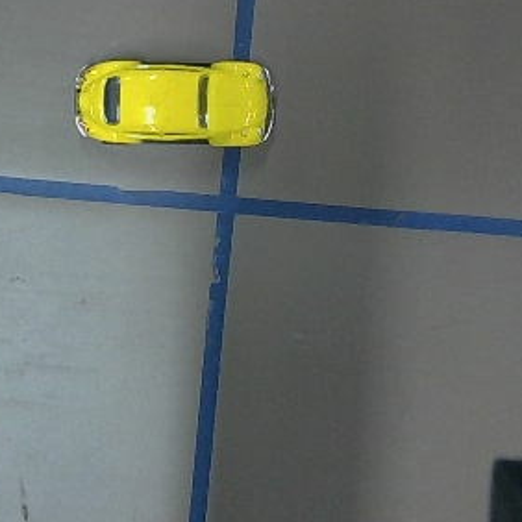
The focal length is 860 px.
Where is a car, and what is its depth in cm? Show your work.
Pixel: (132, 102)
Endpoints: (74, 101), (272, 104)
Span in the image = √((272 − 74)² + (104 − 101)²) = 198 px
Physical span ≈ 11.1 cm
Distance from the camera = focal length × physical span ÷ span in the image = 860 × 11.1 ÷ 198 = 48.2 cm
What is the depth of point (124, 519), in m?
0.513
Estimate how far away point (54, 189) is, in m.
0.502
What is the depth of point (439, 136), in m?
0.498
